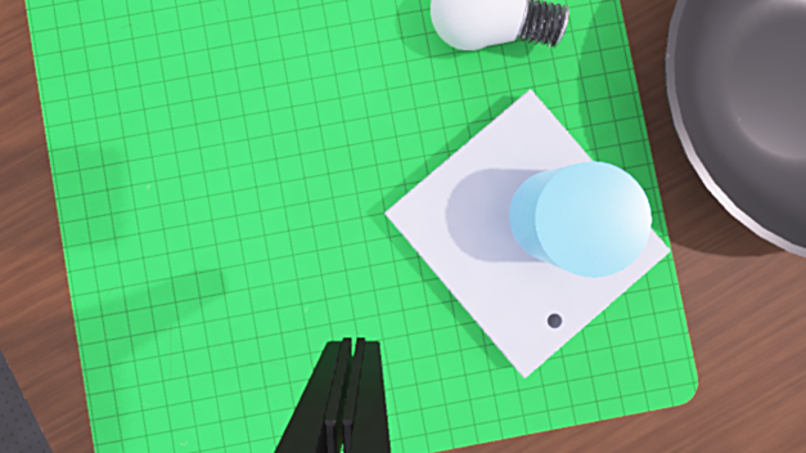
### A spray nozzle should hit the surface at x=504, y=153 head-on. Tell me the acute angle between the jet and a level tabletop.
about 90 deg

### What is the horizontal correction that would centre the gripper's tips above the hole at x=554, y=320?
about 7 centimetres

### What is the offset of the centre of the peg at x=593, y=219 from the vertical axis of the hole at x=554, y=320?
about 4 centimetres

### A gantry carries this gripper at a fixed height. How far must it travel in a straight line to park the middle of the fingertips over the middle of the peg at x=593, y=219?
about 7 centimetres

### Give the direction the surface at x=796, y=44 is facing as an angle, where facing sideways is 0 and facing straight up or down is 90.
about 90 deg

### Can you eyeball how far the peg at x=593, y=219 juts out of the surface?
about 4 centimetres

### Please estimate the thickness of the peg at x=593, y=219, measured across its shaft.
about 4 centimetres

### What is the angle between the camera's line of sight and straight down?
about 3 deg

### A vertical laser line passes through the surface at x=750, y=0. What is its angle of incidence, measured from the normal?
about 23 deg

